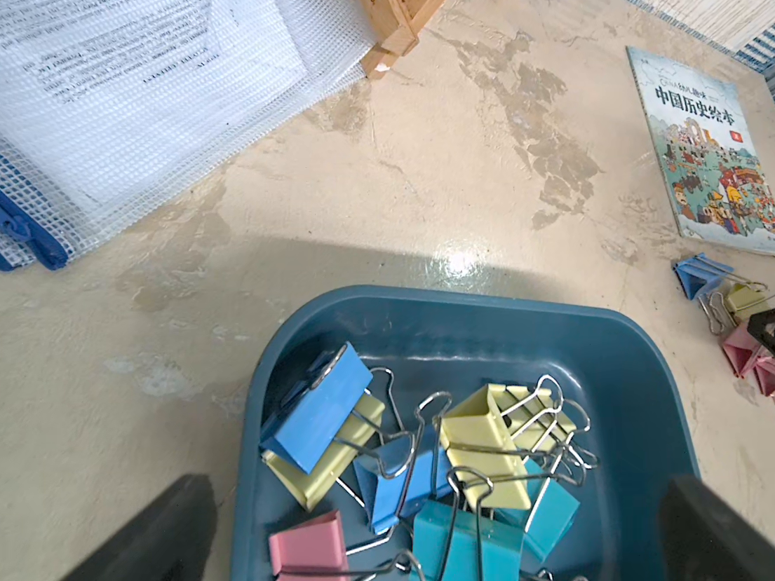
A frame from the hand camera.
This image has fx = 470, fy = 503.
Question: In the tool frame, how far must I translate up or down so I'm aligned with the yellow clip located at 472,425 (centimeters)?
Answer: Down 9.7 cm

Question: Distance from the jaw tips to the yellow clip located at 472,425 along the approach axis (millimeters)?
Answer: Approximately 104 mm

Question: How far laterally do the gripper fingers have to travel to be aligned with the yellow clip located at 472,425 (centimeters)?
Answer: Right 1.4 cm

